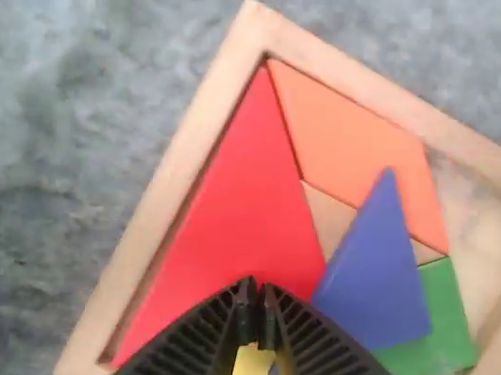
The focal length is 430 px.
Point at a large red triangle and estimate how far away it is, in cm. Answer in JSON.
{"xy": [246, 225], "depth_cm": 12.6}
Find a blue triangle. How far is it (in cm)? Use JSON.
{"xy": [370, 290], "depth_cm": 12.5}
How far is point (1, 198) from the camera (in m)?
0.129
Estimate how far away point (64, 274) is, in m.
0.133
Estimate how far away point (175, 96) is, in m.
0.127
